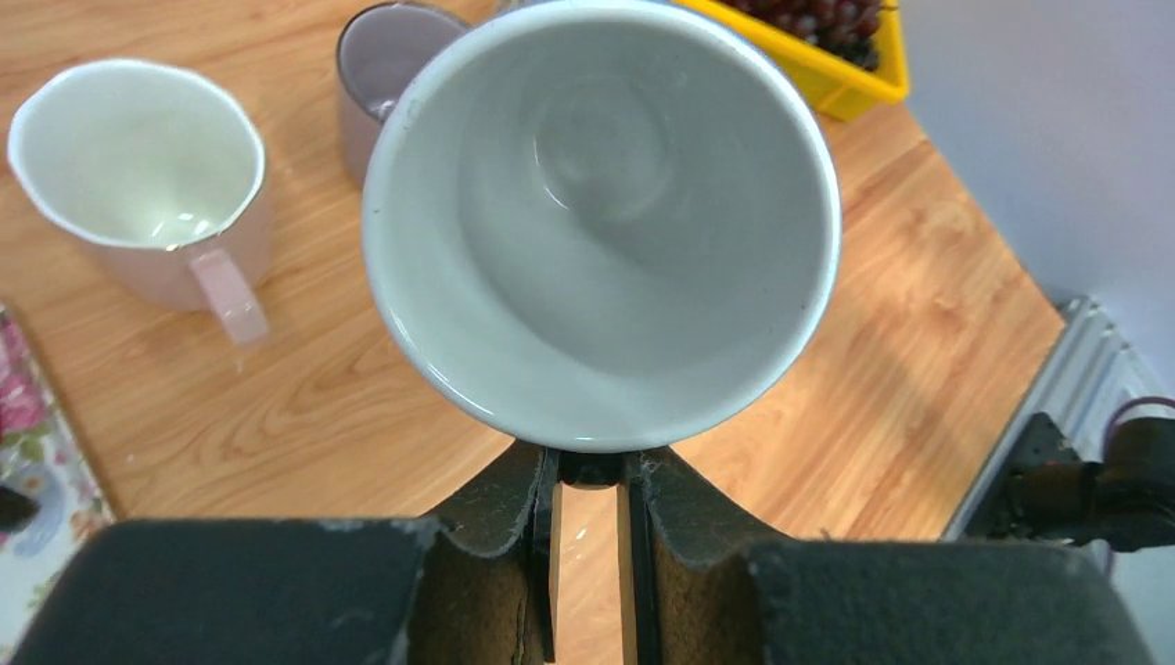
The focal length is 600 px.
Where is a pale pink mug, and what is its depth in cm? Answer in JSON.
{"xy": [139, 179], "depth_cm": 26.9}
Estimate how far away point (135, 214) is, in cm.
28.0
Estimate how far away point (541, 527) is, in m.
0.08
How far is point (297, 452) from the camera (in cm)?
32.4
